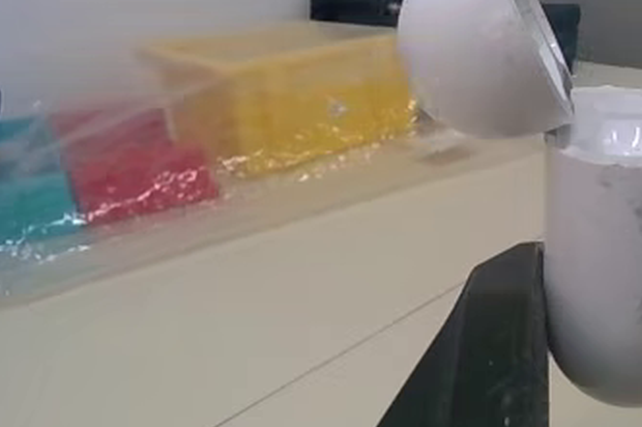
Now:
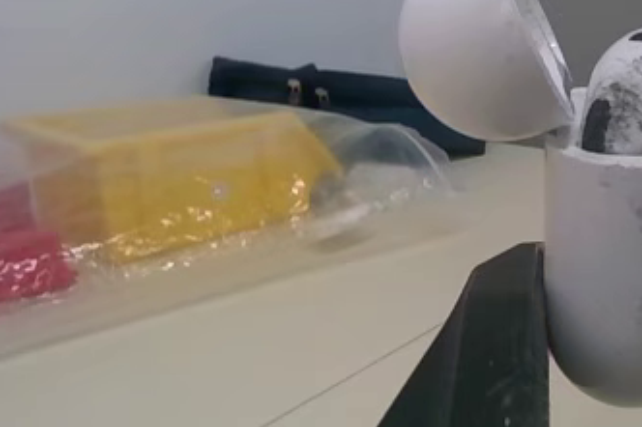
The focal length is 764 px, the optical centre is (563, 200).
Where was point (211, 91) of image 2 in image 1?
[314, 16]
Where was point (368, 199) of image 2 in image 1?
hidden
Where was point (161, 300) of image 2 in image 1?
[305, 206]
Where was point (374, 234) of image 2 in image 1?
[483, 148]
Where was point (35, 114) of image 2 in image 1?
[169, 40]
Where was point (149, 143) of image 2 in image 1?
[279, 65]
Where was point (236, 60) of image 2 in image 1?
out of view
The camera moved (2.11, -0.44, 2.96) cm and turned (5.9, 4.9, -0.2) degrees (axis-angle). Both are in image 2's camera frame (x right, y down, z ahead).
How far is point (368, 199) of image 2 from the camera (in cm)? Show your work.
In image 1: hidden, so can't triangulate
Depth by eye ≈ 51.4 cm
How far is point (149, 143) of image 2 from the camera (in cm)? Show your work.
In image 1: (279, 65)
Lens distortion: small
With the camera's turn undone = (279, 65) rotated by (-5.9, -4.9, 0.2) degrees = (207, 140)
Parallax in x = 207 - 149 = 58 px
Pixels from centre = 207 - 563 = -356 px
Depth = (focal length · move right - pixels from centre · move ahead) / parallax = (764 · 2.11 - (-356) · 2.96) / 58 = (1612.04 - (-1053.76)) / 58 = 2665.8 / 58 = 46.0 cm
